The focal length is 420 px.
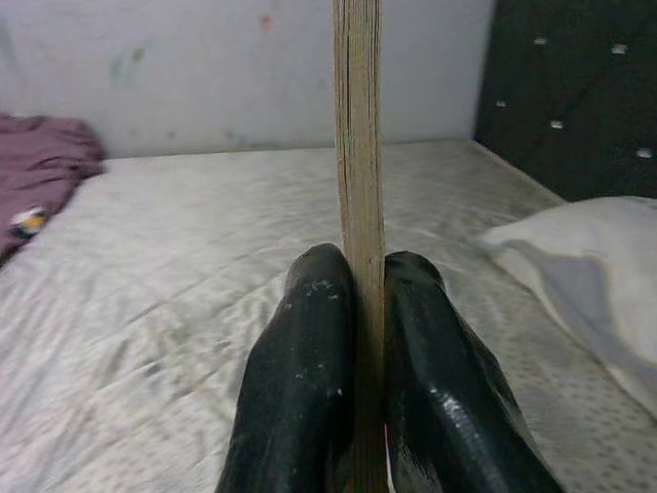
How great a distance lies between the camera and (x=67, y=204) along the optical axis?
104.5 cm

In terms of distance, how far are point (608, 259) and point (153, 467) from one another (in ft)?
2.08

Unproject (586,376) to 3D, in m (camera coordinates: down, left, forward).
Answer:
(0.179, -0.351, 0.571)

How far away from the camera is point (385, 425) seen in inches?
3.11

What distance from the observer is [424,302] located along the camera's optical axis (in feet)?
0.23

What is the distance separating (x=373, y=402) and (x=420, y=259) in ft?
0.10

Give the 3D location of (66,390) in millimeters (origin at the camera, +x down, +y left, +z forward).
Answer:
(192, 351, 554)

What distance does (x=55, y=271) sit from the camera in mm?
796

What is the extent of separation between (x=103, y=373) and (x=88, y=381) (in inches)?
0.76

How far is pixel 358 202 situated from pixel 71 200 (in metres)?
1.19

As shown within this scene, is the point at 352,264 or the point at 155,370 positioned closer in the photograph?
the point at 352,264

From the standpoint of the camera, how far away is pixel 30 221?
933 mm

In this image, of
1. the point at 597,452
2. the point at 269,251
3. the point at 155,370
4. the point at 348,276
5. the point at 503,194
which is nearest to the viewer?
the point at 348,276

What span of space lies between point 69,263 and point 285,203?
476 mm

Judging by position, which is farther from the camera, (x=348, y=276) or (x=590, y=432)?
(x=590, y=432)

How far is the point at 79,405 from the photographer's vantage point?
1.752 ft

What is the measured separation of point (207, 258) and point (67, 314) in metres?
0.25

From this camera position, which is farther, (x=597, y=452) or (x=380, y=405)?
(x=597, y=452)

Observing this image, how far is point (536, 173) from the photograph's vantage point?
3.682 feet

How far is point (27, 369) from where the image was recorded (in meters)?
0.59

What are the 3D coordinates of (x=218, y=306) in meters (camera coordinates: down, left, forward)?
(0.101, 0.188, 0.699)

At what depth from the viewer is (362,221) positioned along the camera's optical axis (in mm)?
82

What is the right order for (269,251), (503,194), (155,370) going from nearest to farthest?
(155,370) → (269,251) → (503,194)
